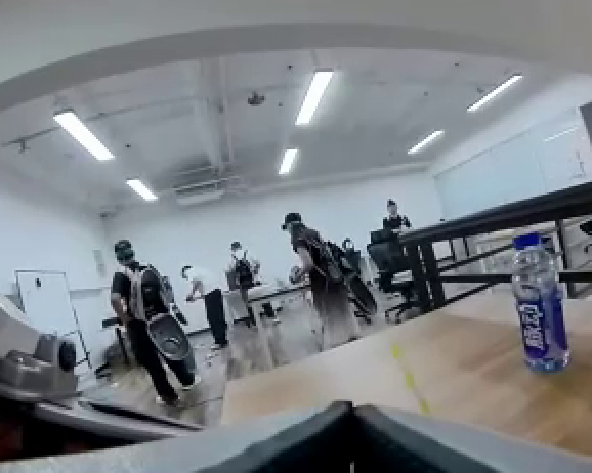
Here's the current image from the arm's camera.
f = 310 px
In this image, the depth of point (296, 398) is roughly 0.55 meters.
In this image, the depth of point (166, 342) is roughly 2.76 meters.
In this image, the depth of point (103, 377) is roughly 4.16 meters.
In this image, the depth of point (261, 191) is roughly 5.59 meters.
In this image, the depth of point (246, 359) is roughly 3.73 meters.
